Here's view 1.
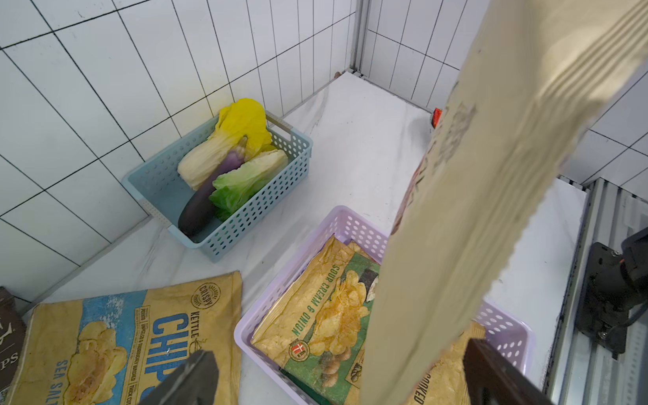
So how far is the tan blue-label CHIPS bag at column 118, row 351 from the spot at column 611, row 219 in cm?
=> 94.5 cm
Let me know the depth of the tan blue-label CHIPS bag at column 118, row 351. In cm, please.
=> 37.6 cm
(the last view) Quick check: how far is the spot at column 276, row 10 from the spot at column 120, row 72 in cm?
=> 31.5 cm
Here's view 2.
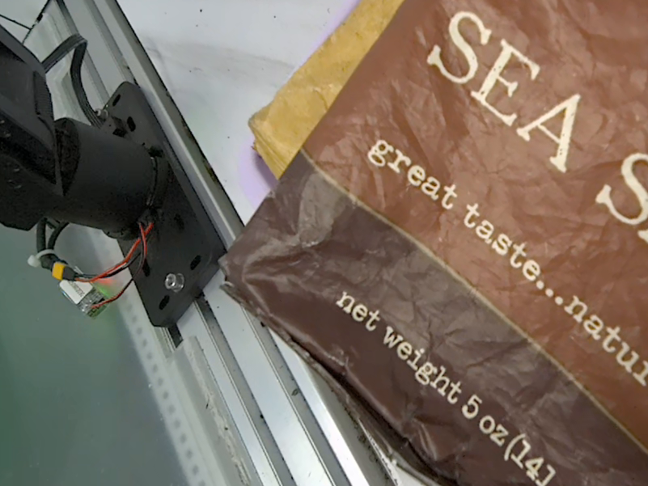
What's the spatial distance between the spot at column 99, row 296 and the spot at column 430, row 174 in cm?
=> 35.8 cm
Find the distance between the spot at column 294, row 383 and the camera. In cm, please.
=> 33.7 cm
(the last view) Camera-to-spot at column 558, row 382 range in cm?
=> 13.0 cm
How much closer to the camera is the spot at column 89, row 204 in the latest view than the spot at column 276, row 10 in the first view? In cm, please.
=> 13.4 cm
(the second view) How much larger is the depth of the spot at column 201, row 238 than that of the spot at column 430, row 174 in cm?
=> 25.2 cm
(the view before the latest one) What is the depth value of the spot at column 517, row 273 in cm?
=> 49.5 cm
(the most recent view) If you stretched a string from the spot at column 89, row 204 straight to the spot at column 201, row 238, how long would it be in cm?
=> 7.2 cm
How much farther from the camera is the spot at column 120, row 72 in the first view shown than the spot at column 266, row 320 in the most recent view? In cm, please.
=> 21.6 cm
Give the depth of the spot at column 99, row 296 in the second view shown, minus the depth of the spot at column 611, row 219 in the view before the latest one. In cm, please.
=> -11.1 cm
